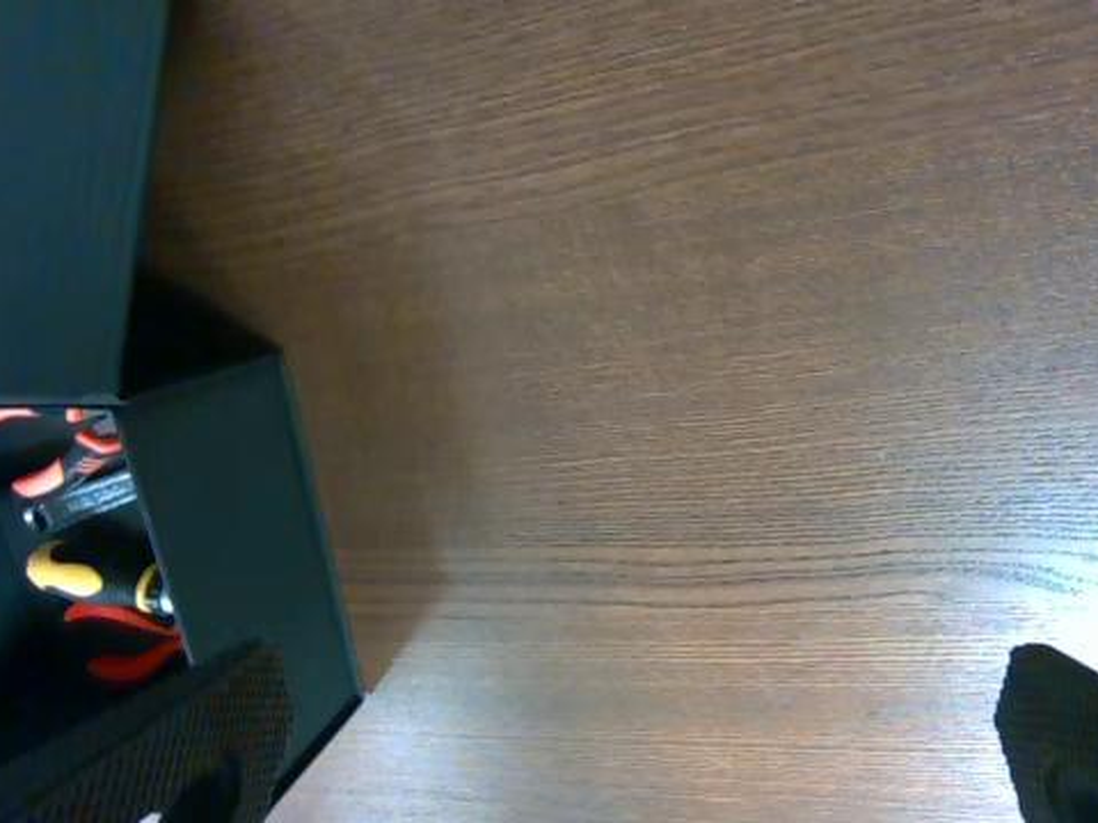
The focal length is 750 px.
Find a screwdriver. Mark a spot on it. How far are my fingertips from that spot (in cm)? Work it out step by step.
Where the fingertips would meet: pixel (641, 681), depth ≈ 9.5 cm
Screwdriver: pixel (104, 574), depth ≈ 34.7 cm
Forward = object depth − fingertip depth = 34.7 − 9.5 = 25.2 cm
Right of the fingertips ≈ -25.5 cm
Down from the fingertips ≈ 4.4 cm
Distance = √(forward² + right² + down²) = √(25.2² + (-25.5)² + 4.4²) = 36.1 cm
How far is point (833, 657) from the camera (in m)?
0.302
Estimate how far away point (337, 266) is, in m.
0.299
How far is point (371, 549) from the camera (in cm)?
33.9
